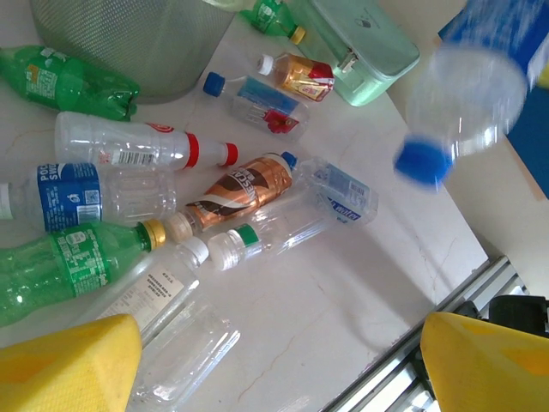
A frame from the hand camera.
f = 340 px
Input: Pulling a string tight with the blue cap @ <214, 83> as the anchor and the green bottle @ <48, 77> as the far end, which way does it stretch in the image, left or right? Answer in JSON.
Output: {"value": "left"}
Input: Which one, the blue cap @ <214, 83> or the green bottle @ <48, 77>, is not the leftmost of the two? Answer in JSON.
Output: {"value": "the blue cap"}
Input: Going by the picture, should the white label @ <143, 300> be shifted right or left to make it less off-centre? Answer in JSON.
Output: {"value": "right"}
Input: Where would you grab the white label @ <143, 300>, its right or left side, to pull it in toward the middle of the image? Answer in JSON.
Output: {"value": "right"}
